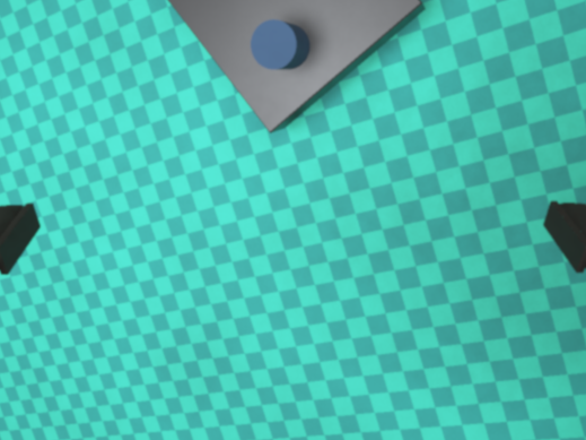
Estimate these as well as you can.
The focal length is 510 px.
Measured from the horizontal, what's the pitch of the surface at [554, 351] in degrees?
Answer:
0
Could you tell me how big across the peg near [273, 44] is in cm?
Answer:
1.6
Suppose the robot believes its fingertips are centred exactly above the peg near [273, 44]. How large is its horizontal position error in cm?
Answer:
4.7
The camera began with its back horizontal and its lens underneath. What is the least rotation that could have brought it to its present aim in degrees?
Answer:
24
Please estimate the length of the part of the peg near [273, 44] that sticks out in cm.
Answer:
1.7
